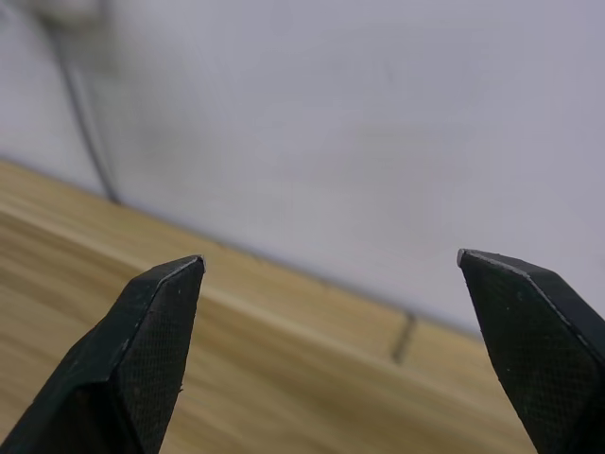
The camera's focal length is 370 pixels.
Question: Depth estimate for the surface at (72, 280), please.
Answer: Its depth is about 10.5 inches.

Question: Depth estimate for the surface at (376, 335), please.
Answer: Its depth is about 10.7 inches.

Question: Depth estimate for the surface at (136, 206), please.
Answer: Its depth is about 14.1 inches.

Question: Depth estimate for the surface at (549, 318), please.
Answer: Its depth is about 2.7 inches.

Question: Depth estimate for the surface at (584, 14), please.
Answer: Its depth is about 6.2 inches.

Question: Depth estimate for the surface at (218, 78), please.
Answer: Its depth is about 9.8 inches.

